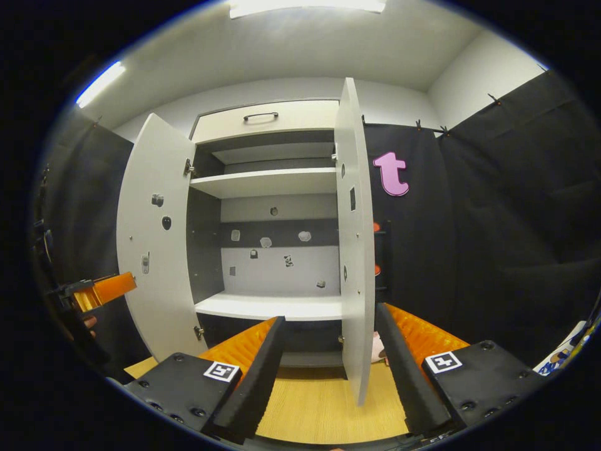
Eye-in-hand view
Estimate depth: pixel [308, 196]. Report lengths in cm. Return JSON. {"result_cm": 82.4}
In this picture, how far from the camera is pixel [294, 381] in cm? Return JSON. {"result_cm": 52.6}
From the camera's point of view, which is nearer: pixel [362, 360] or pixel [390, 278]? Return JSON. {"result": "pixel [362, 360]"}
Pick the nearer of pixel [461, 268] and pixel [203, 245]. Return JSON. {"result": "pixel [203, 245]"}
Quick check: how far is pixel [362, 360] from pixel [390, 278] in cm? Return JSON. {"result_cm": 74.6}
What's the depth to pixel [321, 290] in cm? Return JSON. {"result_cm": 78.5}
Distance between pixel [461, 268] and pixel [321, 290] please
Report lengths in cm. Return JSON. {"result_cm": 77.2}
